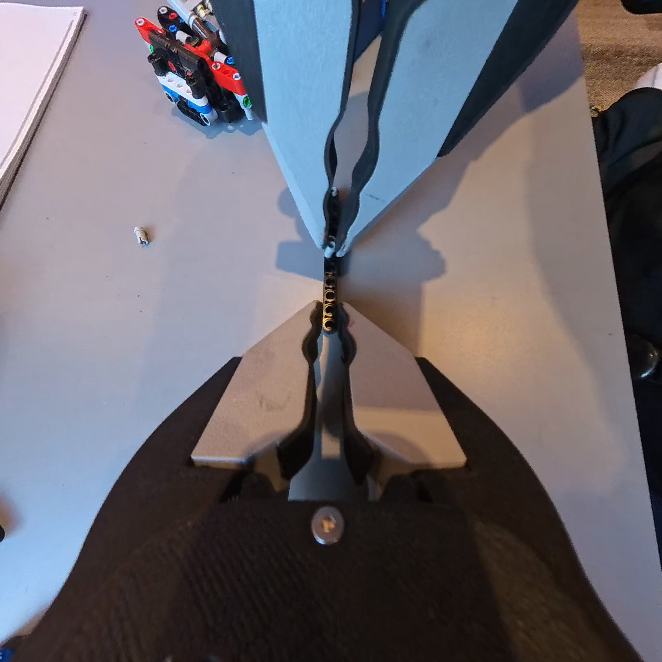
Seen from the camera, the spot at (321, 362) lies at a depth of 14.8 cm.
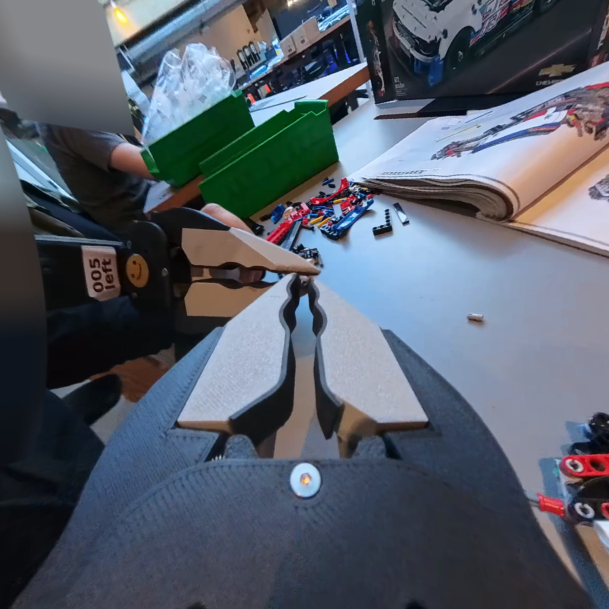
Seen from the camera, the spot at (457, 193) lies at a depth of 26.8 cm.
